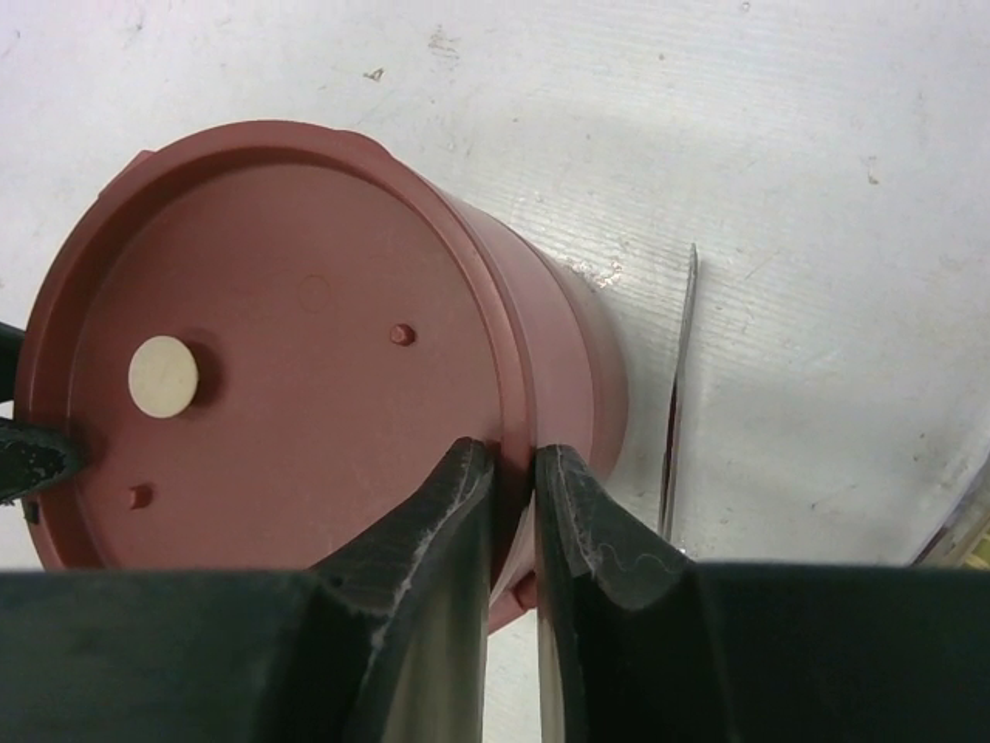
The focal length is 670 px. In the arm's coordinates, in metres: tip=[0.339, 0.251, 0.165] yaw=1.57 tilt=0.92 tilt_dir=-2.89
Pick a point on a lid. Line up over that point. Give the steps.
Lid: pixel (269, 248)
Going straight down, the gripper lands at: (614, 418)
Error right in the picture ≈ -0.062 m
Error up in the picture ≈ 0.048 m
Picture right, in the arm's axes = (cos(yaw), sin(yaw)) = (cos(1.57), sin(1.57)) = (0.001, 1.000)
Picture up, in the arm's axes = (-sin(yaw), cos(yaw)) = (-1.000, 0.001)
Move = error right × picture right + error up × picture up = -0.062 × (0.001, 1.000) + 0.048 × (-1.000, 0.001) = (-0.048, -0.062) m
Target = tip + move = (0.339, 0.251) + (-0.048, -0.062) = (0.291, 0.189) m
Distance to move = √((-0.048)² + (-0.062)²) = 0.078 m
Lined up before the move (within 0.02 m)? 0.078 ≥ 0.02, so no
